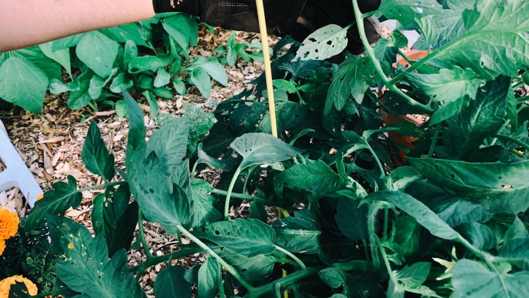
> What distance separates the green stem seen at (376, 63) from the chewed leaf seen at (262, 149), in cm?
12.1 cm
